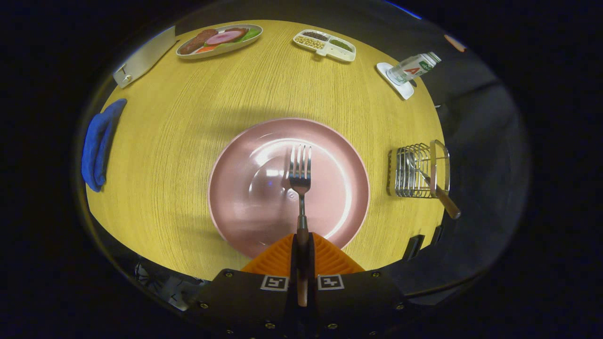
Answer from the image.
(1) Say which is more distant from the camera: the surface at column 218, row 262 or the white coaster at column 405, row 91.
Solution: the white coaster at column 405, row 91
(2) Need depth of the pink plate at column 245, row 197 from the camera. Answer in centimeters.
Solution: around 17.4 cm
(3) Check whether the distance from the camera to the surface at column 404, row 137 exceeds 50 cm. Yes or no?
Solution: no
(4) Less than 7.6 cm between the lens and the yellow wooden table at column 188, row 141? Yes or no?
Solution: no
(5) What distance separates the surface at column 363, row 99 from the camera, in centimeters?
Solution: around 26.0 cm
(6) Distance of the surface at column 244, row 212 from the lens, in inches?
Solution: around 6.8 in
